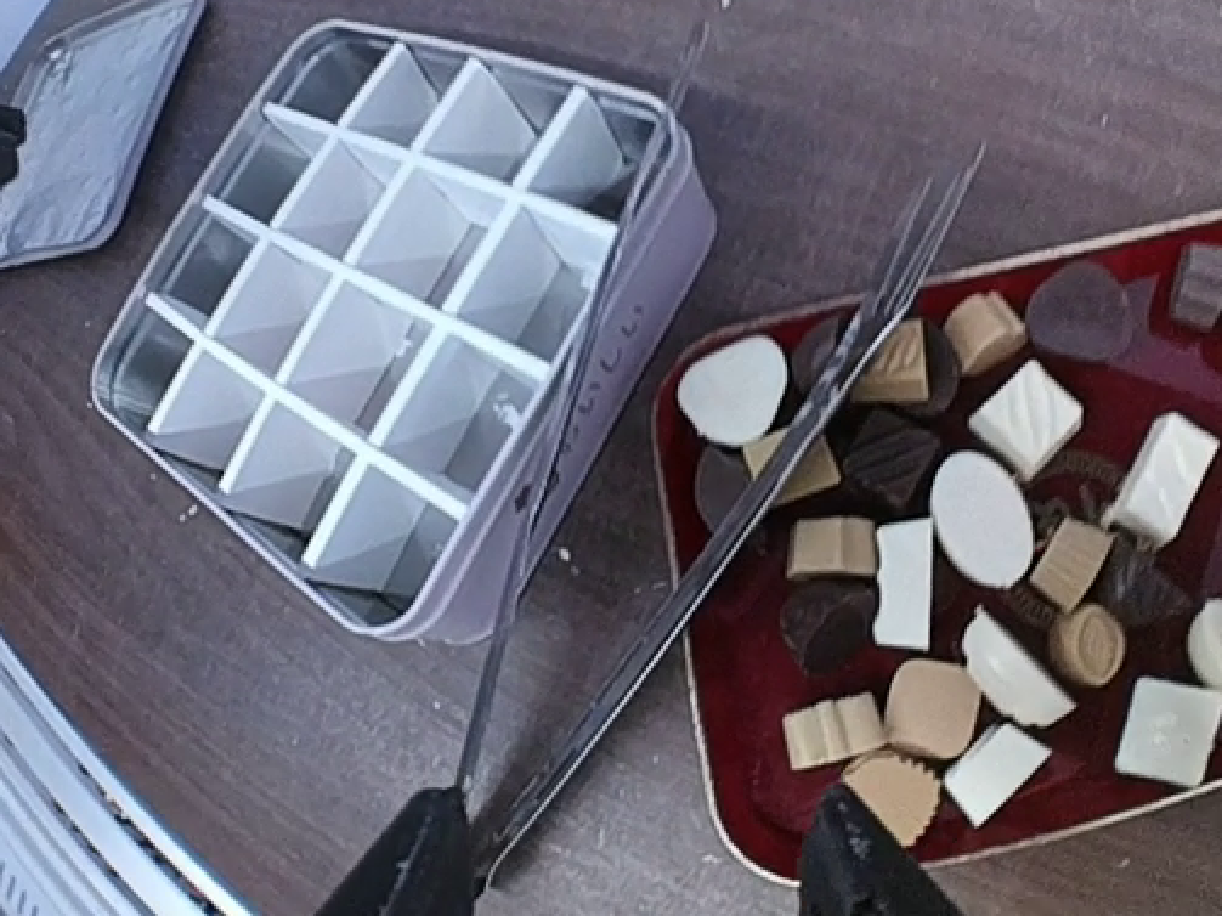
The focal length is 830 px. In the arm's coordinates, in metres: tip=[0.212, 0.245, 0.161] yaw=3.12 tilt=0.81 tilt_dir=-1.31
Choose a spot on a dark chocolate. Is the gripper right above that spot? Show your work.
Dark chocolate: at (827, 615)
Where the gripper would land: (775, 736)
Offset right in the picture ≈ 0.018 m
Offset up in the picture ≈ 0.033 m
Picture right, in the arm's axes = (cos(yaw), sin(yaw)) = (cos(3.12), sin(3.12)) = (-1.000, 0.022)
Picture up, in the arm's axes = (-sin(yaw), cos(yaw)) = (-0.022, -1.000)
Move = offset right · picture right + offset up · picture up = 0.018 · (-1.000, 0.022) + 0.033 · (-0.022, -1.000) = (-0.019, -0.033) m
New position = tip + move = (0.212, 0.245) + (-0.019, -0.033) = (0.193, 0.212) m
Length of the move = √((-0.019)² + (-0.033)²) = 0.038 m
Lined up (within 0.02 m)? 0.038 ≥ 0.02, so no
